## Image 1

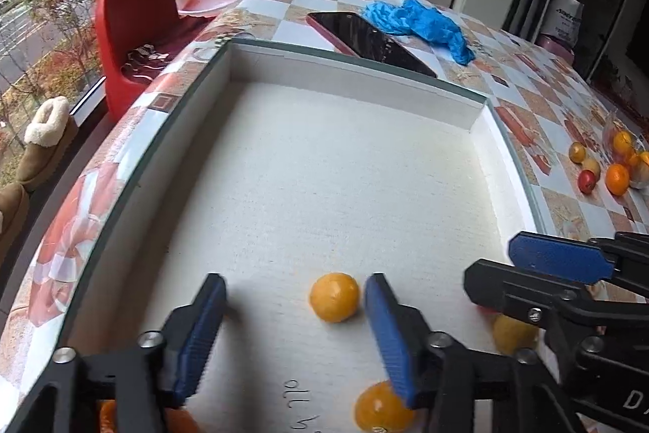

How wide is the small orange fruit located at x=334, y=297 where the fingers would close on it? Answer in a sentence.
A gripper closing on the small orange fruit located at x=334, y=297 needs an opening of about 21 millimeters.
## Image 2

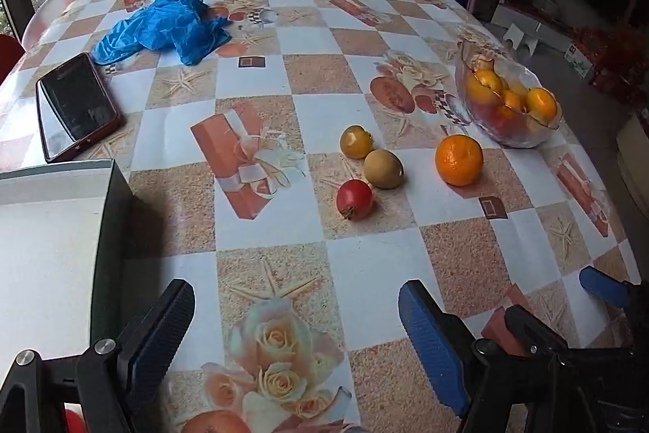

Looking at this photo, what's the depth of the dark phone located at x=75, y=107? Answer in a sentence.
The depth of the dark phone located at x=75, y=107 is 220 millimeters.
